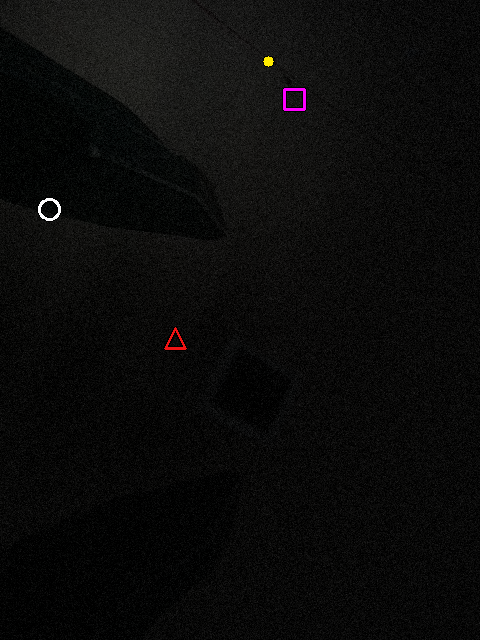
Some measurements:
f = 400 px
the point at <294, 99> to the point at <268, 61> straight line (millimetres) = 15
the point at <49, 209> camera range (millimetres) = 76
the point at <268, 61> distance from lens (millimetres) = 136
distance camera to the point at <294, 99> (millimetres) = 140
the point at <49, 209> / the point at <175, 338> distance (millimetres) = 48
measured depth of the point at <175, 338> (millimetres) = 111
